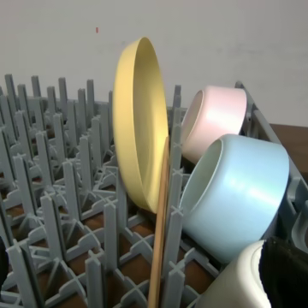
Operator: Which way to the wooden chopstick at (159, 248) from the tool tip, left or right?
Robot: right
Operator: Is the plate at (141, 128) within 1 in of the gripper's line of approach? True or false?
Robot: False.
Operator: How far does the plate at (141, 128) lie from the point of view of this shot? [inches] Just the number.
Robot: 13.6
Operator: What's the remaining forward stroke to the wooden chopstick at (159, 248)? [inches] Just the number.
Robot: 4.6
